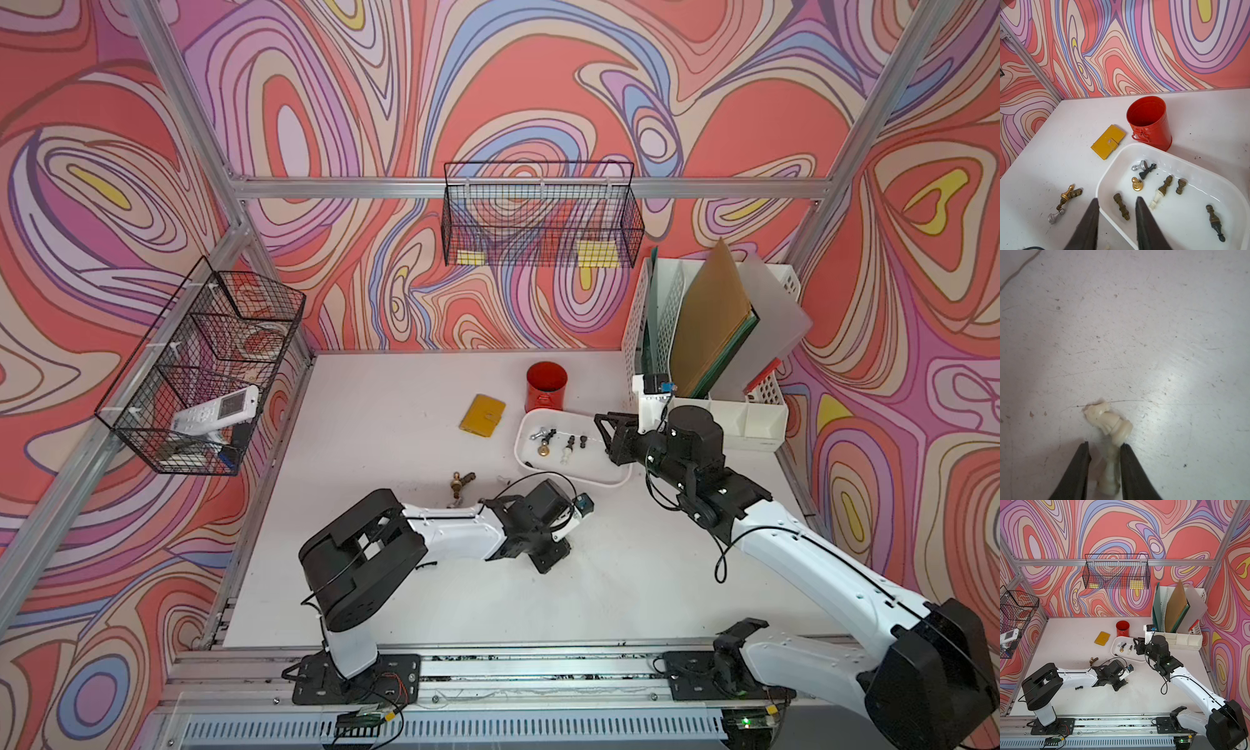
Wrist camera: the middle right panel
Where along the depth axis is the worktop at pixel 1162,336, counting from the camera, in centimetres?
about 11.4 cm
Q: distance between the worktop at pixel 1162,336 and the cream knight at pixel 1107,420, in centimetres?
about 7.2 cm
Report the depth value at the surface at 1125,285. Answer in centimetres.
about 11.0 cm
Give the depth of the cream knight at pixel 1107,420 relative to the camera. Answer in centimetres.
about 9.5 cm
